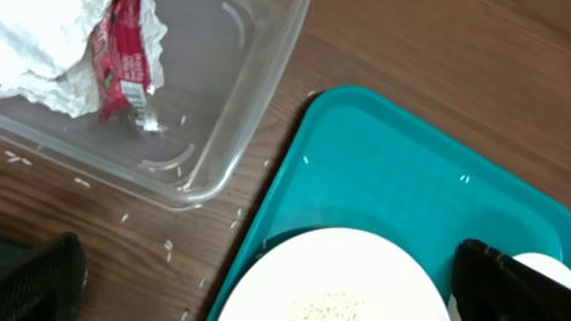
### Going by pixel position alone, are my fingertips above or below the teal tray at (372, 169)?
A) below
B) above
A) below

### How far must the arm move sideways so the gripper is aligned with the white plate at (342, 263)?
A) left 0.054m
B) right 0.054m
B) right 0.054m

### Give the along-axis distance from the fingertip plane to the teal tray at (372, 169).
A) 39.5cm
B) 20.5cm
B) 20.5cm

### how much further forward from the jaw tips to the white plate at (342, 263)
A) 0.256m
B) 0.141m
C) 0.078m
B) 0.141m

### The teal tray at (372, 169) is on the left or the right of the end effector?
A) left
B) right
B) right

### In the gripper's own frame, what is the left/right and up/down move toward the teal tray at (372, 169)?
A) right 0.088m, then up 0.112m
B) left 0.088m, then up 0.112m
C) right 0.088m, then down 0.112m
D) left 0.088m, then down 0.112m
C) right 0.088m, then down 0.112m

